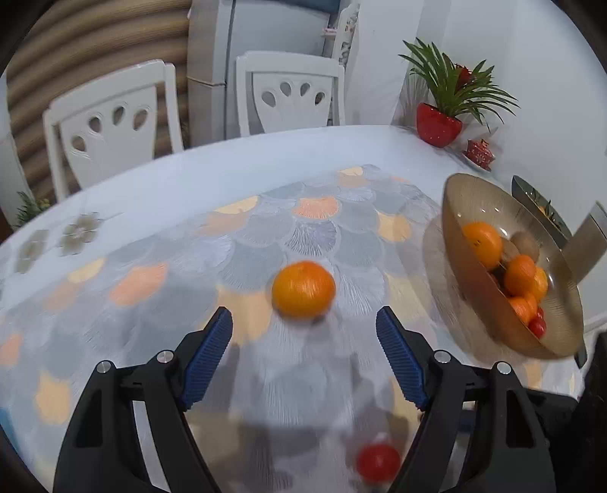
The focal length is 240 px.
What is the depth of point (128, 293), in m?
0.147
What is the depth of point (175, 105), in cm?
41.9
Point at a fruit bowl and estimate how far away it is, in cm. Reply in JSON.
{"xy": [470, 199], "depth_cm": 25.8}
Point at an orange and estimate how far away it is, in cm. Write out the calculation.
Location: (302, 288)
Endpoints: (272, 289), (335, 289)
Size in pixels = 335 − 272 = 63 px
True size ≈ 4.4 cm
Distance = focal length × true size / size in pixels = 240 × 4.4 / 63 = 16.8 cm
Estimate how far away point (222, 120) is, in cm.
85.5
